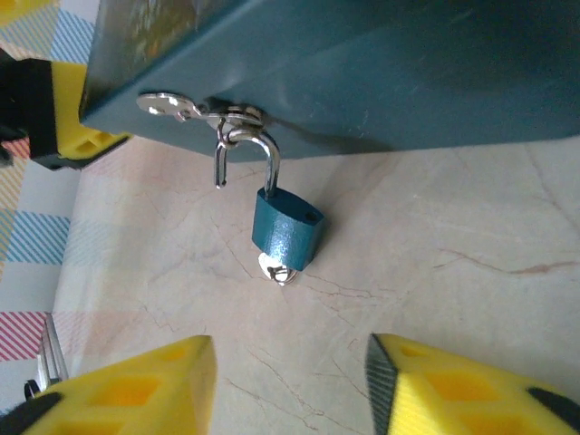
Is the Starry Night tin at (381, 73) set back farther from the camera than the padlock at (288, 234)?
No
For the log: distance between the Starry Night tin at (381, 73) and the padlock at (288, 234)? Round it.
About 7 centimeters, straight-line.
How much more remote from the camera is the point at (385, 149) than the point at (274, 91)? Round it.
It's 3 centimeters farther away.
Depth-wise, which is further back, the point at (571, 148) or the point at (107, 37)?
That's the point at (107, 37).
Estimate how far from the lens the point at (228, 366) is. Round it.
The camera is 17 centimeters from the point at (228, 366).
